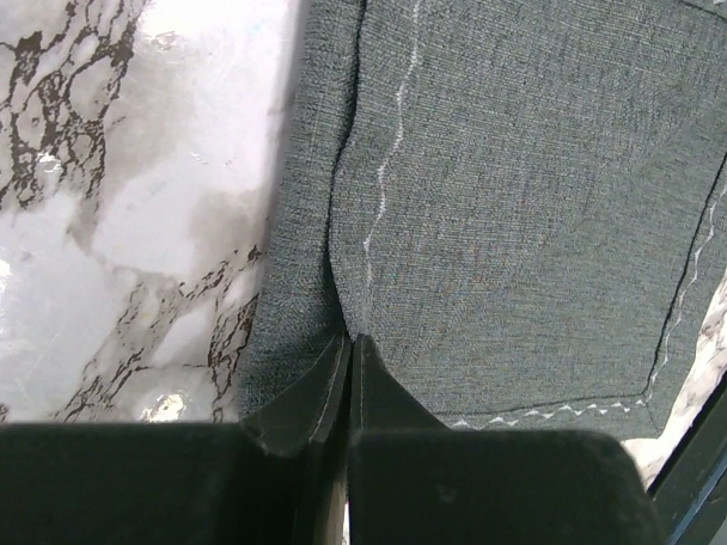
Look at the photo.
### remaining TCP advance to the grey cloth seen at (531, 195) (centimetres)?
6.1 centimetres.

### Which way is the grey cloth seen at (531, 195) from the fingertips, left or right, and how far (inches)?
Right by 2.6 inches.

